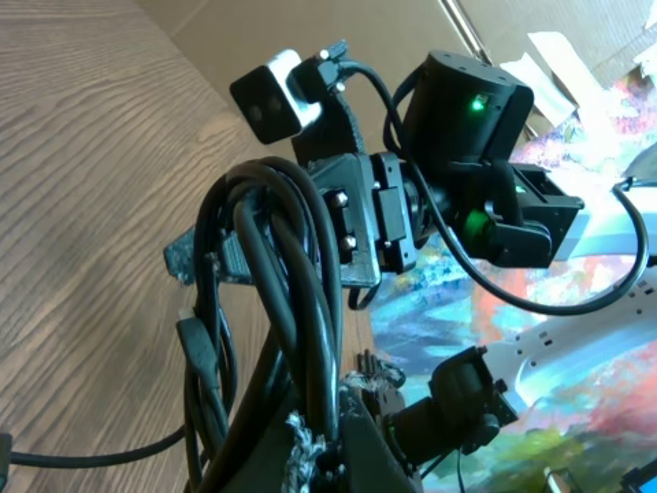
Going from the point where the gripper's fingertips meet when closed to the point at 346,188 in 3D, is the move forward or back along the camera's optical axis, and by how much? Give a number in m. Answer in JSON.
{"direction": "forward", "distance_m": 0.119}

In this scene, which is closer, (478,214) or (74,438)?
(74,438)

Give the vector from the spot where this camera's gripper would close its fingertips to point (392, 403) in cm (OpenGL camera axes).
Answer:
(8.4, -17.3, -49.1)

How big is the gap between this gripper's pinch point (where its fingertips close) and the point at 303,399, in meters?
0.018

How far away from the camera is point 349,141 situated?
24.9cm

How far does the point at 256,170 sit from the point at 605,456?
1743 mm

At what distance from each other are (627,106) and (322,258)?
1.077 m

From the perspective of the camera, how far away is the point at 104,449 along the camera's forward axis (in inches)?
10.30

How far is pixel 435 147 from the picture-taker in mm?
276

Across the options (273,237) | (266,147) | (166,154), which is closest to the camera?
(273,237)

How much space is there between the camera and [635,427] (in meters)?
1.352

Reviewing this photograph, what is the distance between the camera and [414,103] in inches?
10.95

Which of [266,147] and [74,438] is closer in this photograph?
[74,438]

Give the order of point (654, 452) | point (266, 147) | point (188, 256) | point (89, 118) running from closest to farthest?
point (188, 256) < point (89, 118) < point (266, 147) < point (654, 452)

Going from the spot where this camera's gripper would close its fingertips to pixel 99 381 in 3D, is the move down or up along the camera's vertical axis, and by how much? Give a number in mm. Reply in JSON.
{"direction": "down", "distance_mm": 53}

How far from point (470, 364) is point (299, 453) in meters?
0.460

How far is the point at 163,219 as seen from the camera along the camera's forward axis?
456 millimetres

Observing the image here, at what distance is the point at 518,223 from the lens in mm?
295

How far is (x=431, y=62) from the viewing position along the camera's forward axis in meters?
0.266

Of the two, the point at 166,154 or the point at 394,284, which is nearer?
the point at 166,154

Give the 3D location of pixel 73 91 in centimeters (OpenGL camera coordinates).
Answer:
(-26.3, 16.0, -45.7)

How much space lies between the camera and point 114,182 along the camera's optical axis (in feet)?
1.388

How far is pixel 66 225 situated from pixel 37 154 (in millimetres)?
73

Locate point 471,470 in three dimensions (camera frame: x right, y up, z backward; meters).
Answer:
(0.464, -0.726, -1.429)

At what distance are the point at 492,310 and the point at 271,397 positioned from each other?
1.147 m

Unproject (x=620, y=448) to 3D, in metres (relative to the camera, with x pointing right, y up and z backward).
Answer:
(0.932, -0.644, -1.396)

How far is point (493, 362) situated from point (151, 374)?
1.112 ft
